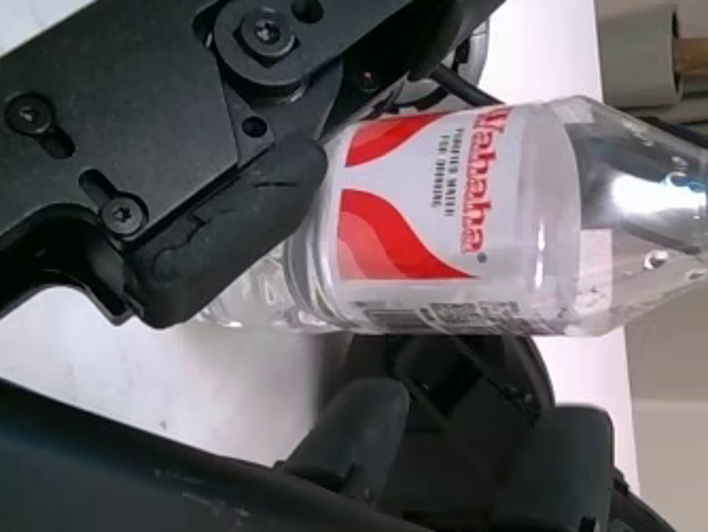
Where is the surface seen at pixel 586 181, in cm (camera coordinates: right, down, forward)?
(5.1, -1.8, 18.0)

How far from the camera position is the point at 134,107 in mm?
80

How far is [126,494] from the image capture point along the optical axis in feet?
0.20

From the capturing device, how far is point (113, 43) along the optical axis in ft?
0.26

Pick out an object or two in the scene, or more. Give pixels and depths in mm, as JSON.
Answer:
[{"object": "bottle", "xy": [511, 234], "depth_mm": 180}]

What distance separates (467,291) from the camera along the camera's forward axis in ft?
0.62

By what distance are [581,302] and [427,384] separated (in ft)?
0.28

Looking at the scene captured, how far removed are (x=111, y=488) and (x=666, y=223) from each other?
0.15 metres

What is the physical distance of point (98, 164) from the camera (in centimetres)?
7.8

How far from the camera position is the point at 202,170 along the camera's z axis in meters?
0.08

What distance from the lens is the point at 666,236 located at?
0.18 meters

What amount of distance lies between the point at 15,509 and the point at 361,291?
0.15 meters

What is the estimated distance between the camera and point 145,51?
0.08 meters

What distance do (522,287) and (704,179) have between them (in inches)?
1.82

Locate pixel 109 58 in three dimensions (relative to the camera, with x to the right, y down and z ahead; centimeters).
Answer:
(-2.2, -1.9, 8.0)
